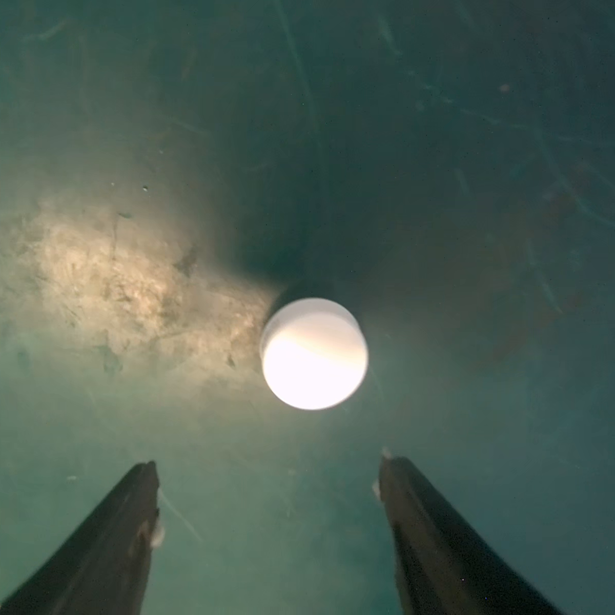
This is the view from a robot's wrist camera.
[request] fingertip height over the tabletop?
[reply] 2.0in
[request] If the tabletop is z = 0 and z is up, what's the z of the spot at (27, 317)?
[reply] 0.0in
